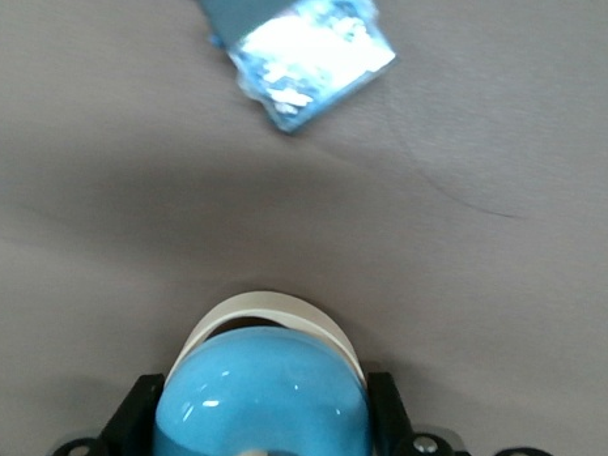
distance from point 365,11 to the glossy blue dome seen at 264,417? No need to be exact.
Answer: 97 millimeters
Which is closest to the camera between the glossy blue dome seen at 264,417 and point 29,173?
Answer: the glossy blue dome seen at 264,417
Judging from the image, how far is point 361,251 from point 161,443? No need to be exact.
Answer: 75 millimeters
